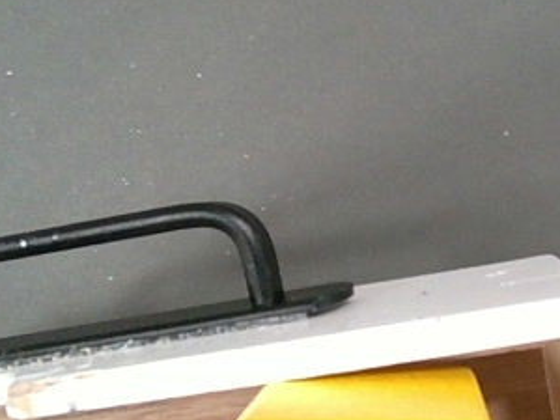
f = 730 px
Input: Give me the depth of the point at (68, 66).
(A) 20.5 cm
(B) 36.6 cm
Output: B
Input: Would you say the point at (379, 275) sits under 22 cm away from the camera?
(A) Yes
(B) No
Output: B
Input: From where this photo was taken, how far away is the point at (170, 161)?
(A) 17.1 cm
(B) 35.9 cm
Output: B
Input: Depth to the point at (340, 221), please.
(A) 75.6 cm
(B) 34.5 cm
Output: B
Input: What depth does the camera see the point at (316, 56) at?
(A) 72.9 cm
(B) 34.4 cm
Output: B
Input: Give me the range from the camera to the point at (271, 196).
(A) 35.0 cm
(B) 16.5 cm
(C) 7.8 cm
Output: A
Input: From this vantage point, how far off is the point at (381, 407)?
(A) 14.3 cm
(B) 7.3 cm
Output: A
